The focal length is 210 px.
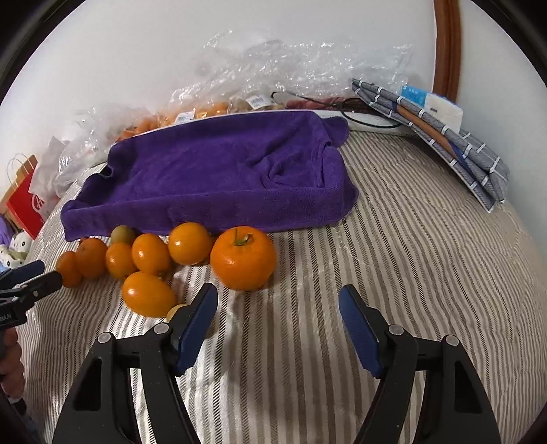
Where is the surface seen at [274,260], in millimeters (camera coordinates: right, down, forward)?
(-2, 18, 132)

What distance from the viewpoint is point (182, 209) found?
6.19 inches

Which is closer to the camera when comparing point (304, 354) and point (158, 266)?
point (304, 354)

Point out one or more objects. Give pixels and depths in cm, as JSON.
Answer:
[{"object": "oval orange fruit", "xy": [148, 293], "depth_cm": 11.6}, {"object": "large stemmed orange", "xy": [243, 257], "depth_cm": 12.2}, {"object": "blue-white box", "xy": [430, 106], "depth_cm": 24.2}, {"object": "purple towel-lined tray", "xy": [218, 170], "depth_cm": 23.4}]

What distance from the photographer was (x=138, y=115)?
34.7 centimetres

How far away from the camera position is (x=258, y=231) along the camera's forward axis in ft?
0.436

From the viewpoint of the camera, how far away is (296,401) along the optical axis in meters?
0.089

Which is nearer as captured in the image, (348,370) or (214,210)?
(348,370)

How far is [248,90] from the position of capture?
34.8 centimetres

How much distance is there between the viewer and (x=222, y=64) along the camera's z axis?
0.344 m

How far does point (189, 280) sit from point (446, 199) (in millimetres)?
280

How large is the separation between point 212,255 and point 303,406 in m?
0.108

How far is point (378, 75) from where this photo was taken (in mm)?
332

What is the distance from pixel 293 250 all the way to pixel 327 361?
3.36 inches

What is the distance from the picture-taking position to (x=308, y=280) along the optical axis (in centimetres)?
14.2

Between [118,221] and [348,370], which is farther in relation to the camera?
[118,221]

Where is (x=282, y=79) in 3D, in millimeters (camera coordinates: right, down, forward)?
(9, -300, 335)

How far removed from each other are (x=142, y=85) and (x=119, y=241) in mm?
481
